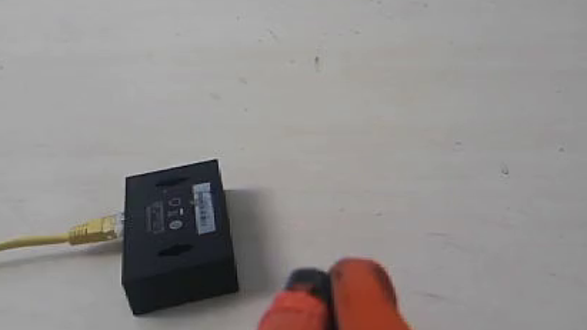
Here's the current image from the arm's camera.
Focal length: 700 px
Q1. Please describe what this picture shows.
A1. A black box-shaped electronic device with a yellow cable plugged into it lies on a pale surface, with red and black gripper fingers visible at the bottom edge.

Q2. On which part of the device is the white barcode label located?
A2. The white barcode label is on the upward-facing side of the device, near its right edge.

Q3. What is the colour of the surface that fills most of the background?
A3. Pale, whitish beige

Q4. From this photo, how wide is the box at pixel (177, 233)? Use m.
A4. About 0.055 metres.

